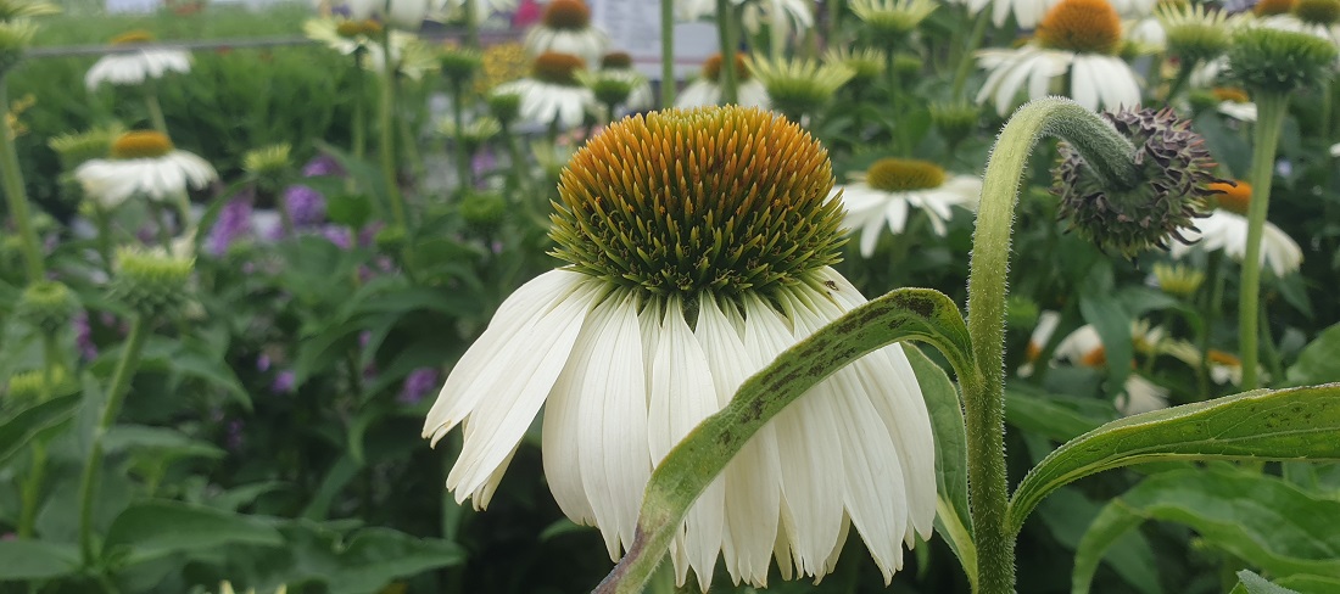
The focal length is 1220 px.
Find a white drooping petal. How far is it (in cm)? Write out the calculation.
Position in the image: (754, 453)
Endpoints: (714, 300), (760, 583)
Apparent span = √((760 − 714)² + (583 − 300)²) = 287 px
Real span ≈ 3.5 cm
Distance = focal length × real span ÷ apparent span = 1220 × 3.5 ÷ 287 = 14.9 cm
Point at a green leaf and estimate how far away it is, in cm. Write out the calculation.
Position in the image: (947, 459)
Endpoints: (920, 349), (973, 584)
Apparent span = √((973 − 920)² + (584 − 349)²) = 241 px
Real span ≈ 3.3 cm
Distance = focal length × real span ÷ apparent span = 1220 × 3.3 ÷ 241 = 16.7 cm
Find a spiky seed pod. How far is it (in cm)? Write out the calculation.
Position in the image: (699, 202)
Endpoints: (554, 207), (839, 202)
Apparent span = √((839 − 554)² + (207 − 202)²) = 285 px
Real span ≈ 4.0 cm
Distance = focal length × real span ÷ apparent span = 1220 × 4.0 ÷ 285 = 17.1 cm
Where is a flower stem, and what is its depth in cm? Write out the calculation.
Position in the image: (1257, 227)
Endpoints: (1244, 387), (1271, 93)
Apparent span = √((1271 − 1244)² + (387 − 93)²) = 295 px
Real span ≈ 6.7 cm
Distance = focal length × real span ÷ apparent span = 1220 × 6.7 ÷ 295 = 27.7 cm
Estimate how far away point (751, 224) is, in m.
0.168
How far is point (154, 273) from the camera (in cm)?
30.9
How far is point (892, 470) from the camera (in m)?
0.149
